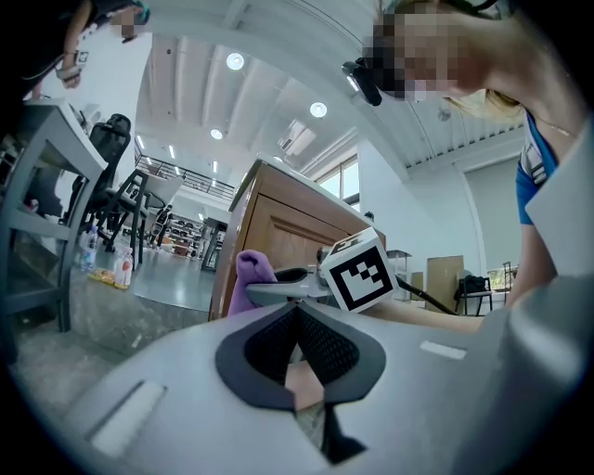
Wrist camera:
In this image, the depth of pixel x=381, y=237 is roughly 55 cm.
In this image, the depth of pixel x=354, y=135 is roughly 367 cm.
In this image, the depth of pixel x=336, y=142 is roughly 412 cm.
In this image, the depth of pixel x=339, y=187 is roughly 480 cm.
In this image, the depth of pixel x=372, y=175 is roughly 328 cm.
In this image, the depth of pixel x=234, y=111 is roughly 352 cm.
